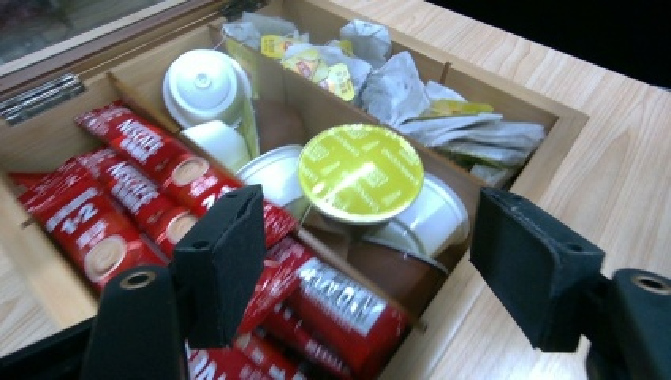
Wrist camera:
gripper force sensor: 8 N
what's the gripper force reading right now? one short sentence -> the gripper force sensor reads 8 N.
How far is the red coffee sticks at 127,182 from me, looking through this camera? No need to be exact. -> 15 cm
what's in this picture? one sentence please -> an open wooden box with compartments holding red coffee packets, capsules and tea bags sits on a light wood-grain surface, with two black gripper fingers reaching in from the bottom.
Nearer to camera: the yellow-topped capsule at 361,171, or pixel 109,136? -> the yellow-topped capsule at 361,171
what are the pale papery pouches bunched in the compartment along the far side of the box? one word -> teabags
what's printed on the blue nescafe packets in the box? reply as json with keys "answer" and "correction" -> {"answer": null, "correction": "the nescafe packets are red, not blue"}
